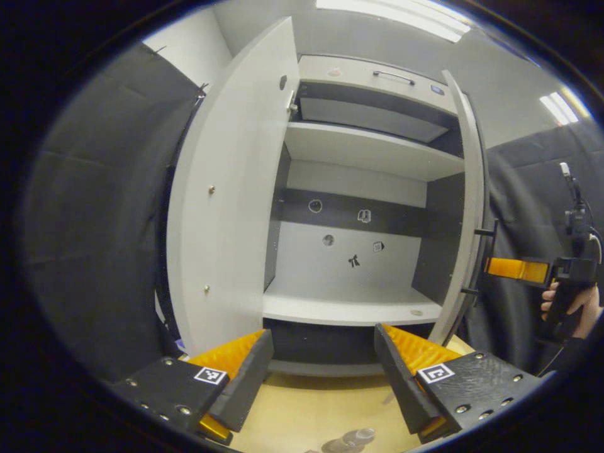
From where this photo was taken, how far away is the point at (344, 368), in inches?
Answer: That's 15.9 in.
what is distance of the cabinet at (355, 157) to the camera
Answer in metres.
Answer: Maybe 0.515 m.
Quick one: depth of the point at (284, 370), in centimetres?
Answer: Somewhere near 39.0 cm.
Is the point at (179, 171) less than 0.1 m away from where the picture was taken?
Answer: no
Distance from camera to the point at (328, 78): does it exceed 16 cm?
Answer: yes
